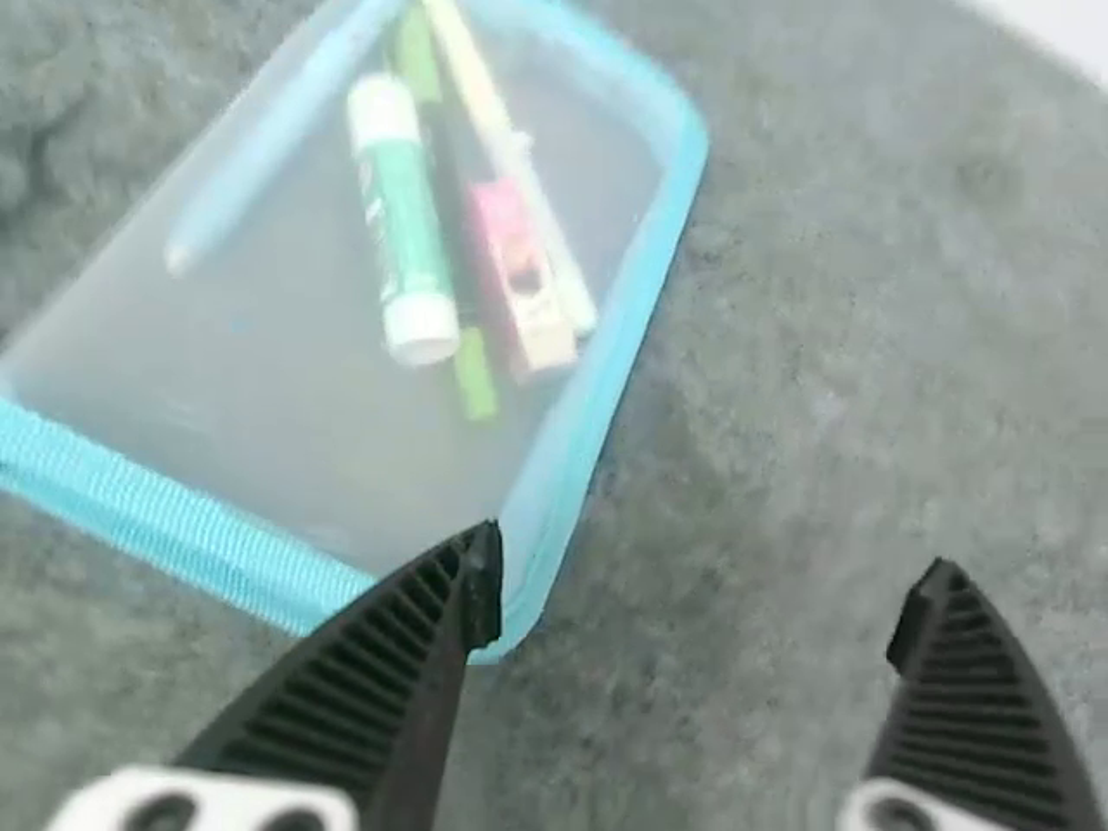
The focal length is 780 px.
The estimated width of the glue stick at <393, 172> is 2.1 cm.
